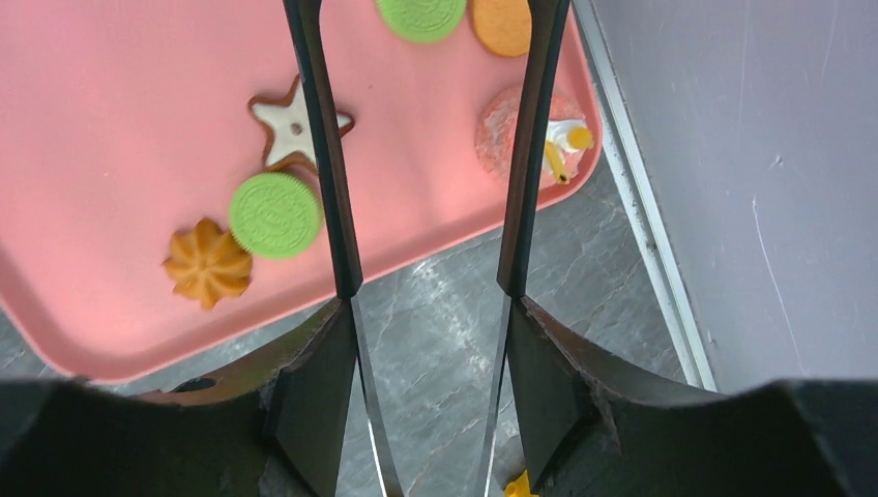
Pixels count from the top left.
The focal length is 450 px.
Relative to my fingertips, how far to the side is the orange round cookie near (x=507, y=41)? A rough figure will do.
Should be 37 mm to the right.
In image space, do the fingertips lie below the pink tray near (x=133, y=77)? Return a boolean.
True.
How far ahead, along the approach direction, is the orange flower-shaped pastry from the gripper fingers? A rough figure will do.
Around 51 mm to go.
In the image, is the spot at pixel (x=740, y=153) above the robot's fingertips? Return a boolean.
True.
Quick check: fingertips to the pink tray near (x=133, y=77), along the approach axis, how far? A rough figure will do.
Around 109 mm forward.
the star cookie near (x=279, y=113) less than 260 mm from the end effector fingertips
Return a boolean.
True
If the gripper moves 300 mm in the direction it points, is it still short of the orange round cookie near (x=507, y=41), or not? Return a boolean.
False
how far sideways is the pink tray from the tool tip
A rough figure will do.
It's 138 mm to the left.
